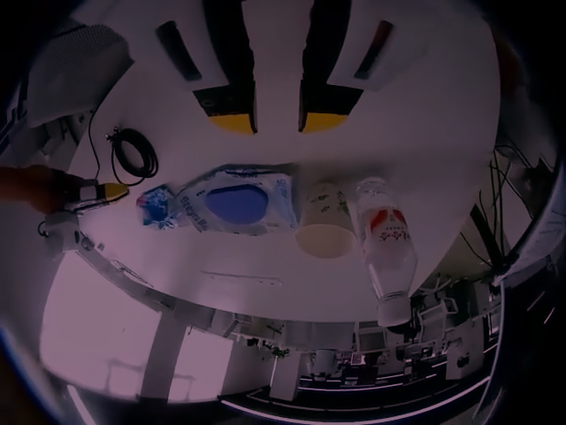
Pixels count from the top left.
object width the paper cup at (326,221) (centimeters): 5.9
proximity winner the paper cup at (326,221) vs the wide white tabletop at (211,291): paper cup
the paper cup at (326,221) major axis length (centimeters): 9.0
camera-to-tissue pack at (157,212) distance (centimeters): 34.6
